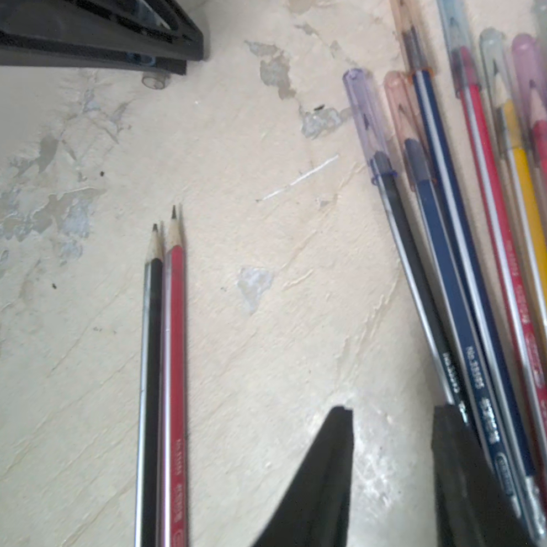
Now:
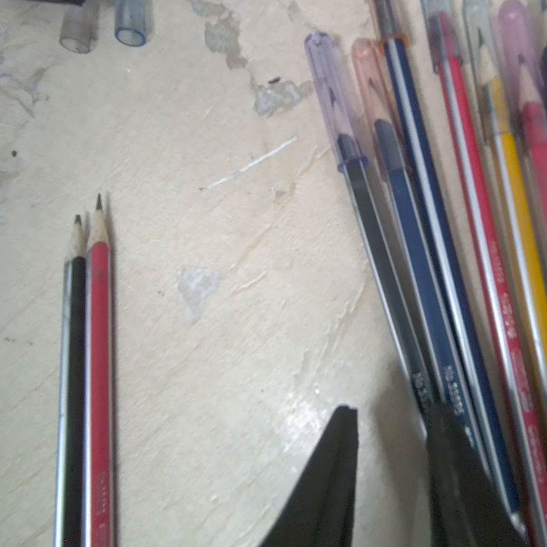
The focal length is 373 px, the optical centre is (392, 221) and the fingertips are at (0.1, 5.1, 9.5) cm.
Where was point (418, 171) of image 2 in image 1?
[442, 182]
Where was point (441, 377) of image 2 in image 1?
[463, 356]
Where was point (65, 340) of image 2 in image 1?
[145, 329]
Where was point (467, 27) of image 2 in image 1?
[483, 58]
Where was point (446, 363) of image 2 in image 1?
[468, 345]
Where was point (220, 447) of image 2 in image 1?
[274, 420]
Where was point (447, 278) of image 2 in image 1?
[469, 273]
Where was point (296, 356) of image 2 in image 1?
[339, 342]
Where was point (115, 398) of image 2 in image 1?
[186, 378]
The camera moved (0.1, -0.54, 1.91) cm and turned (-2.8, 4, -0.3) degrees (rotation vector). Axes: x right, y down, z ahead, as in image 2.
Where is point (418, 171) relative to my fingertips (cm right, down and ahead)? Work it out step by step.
In image 1: (442, 182)
Lens distortion: small
With the camera's turn undone = (442, 182) rotated by (2.8, -4, 0.3) degrees = (416, 164)
Parallax in y = 164 - 171 = -7 px, too small to triangulate
Depth by eye ≈ 11.4 cm
Right of the camera = (x - centre x) × depth / focal length = (418 - 392) × 11.4 / 373 = 0.8 cm
Down from the camera = (y - centre y) × depth / focal length = (171 - 221) × 11.4 / 373 = -1.5 cm
Offset = (right, down, depth) - fingertips = (0.8, -1.5, 11.4) - (0.1, 5.1, 9.5) = (0.7, -6.6, 1.9) cm
Is that point where the fingertips would close? no
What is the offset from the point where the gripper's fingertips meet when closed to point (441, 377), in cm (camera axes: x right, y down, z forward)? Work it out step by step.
In image 1: (463, 356)
Lens distortion: small
With the camera's turn undone = (463, 356) rotated by (2.8, -4, 0.3) degrees = (435, 335)
Parallax in y = 335 - 377 = -42 px
Pixels from centre = 335 - 221 = 114 px
Depth = (focal length × move down - pixels from centre × move ahead) / parallax = (373 × (-0.54) - 114 × 1.91) / (-42) = (-201.42 - 217.74) / (-42) = -419.16 / (-42) = 10.0 cm
Right of the camera ≈ 1.3 cm
Down from the camera ≈ 3.9 cm
Offset = (right, down, depth) - fingertips = (1.3, 3.9, 10.0) - (0.1, 5.1, 9.5) = (1.2, -1.2, 0.5) cm
Is that point where the fingertips would close? maybe
